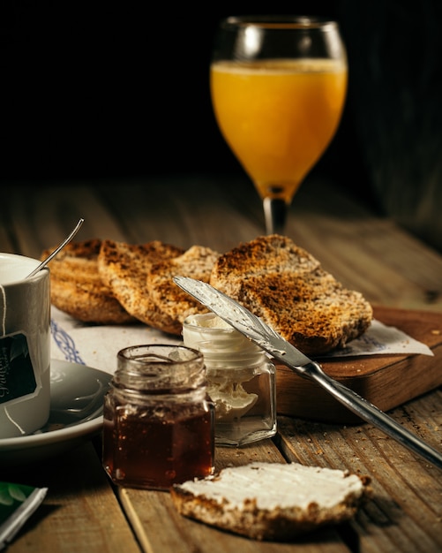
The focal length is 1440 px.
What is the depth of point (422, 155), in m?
1.230
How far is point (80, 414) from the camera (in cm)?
62.7
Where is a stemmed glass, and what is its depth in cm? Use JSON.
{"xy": [277, 100], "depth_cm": 91.2}
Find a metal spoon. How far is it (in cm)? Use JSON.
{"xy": [57, 249], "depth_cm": 60.9}
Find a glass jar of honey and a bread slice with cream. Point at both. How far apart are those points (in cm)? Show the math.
Glass jar of honey: pixel (157, 419), depth ≈ 57.3 cm
Bread slice with cream: pixel (273, 499), depth ≈ 54.2 cm
Difference in the image plane ≈ 5.3 cm
Depth difference = 57.3 - 54.2 = 3.1 cm
Distance = sqrt(difference in the image plane^2 + depth difference^2) = sqrt(5.3^2 + 3.1^2) = 6.1 cm
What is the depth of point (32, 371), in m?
0.598
